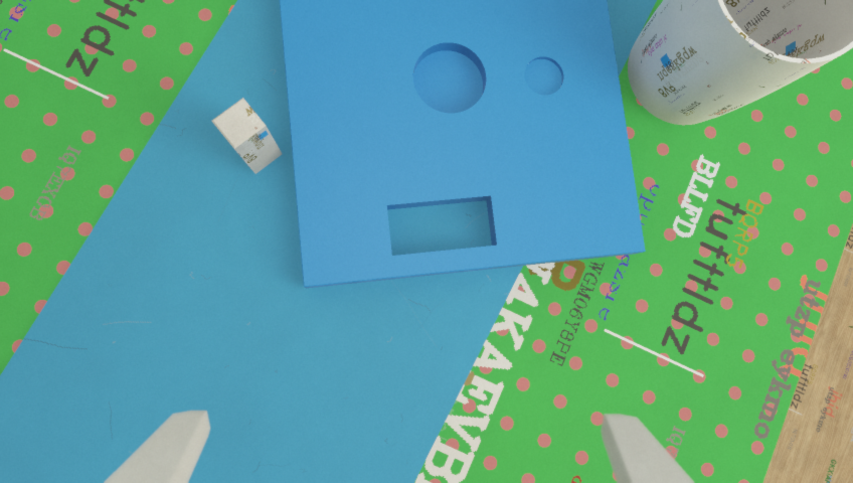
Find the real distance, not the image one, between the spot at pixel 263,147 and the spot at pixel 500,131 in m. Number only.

0.133

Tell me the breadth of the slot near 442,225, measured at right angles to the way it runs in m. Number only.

0.028

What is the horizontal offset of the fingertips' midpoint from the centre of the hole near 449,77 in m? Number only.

0.160

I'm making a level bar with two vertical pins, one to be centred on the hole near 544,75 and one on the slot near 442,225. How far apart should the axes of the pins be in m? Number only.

0.108

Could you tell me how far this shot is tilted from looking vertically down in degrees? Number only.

9

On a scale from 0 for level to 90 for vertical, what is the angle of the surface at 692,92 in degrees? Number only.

88

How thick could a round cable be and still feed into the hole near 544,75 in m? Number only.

0.024

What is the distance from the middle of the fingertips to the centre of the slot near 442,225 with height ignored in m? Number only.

0.076

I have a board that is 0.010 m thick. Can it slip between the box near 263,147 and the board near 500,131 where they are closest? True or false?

false

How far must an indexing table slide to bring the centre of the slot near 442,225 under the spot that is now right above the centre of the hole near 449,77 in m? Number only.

0.087

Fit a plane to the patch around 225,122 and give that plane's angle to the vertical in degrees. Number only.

90

